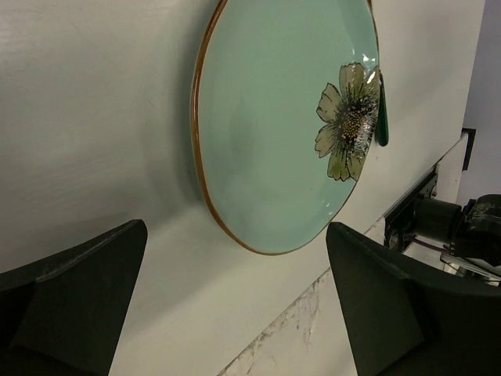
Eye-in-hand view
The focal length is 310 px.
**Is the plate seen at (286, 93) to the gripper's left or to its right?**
Should be right.

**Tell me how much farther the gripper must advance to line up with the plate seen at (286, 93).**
109 millimeters or so.

